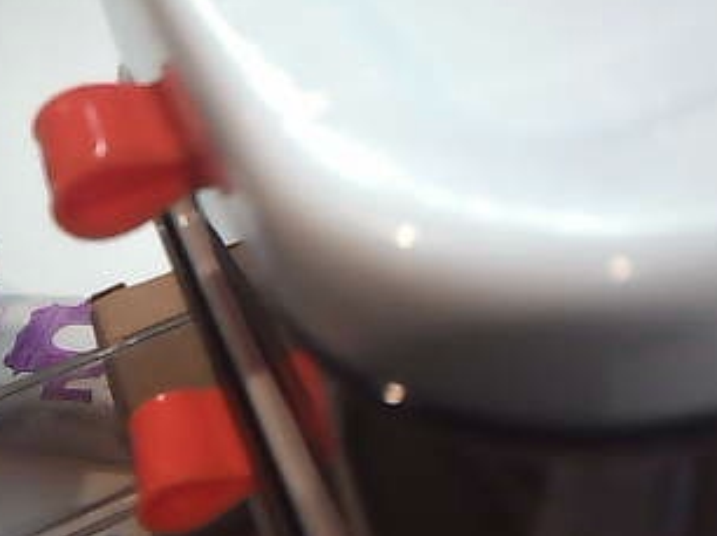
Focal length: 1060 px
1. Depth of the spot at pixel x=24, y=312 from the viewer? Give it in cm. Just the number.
36.7
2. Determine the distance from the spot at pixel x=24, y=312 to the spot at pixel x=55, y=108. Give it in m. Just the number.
0.276
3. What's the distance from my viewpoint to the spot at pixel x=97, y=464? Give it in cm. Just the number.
35.3
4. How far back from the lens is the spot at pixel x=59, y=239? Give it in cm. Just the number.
44.2
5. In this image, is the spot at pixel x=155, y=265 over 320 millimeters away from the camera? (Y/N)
Y
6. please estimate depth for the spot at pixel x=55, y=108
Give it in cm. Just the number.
10.7
